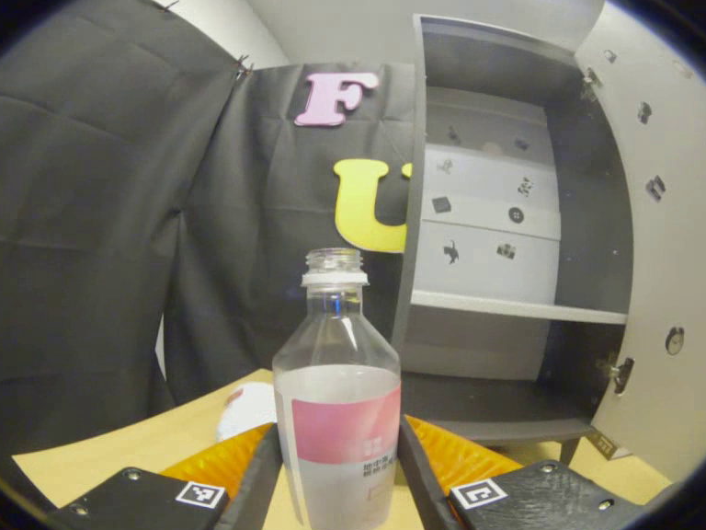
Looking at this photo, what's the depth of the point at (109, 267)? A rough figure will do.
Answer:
approximately 697 mm
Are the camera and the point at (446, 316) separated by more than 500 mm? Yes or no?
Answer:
yes
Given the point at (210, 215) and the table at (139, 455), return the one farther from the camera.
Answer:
the point at (210, 215)
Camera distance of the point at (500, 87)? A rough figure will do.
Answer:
approximately 622 mm
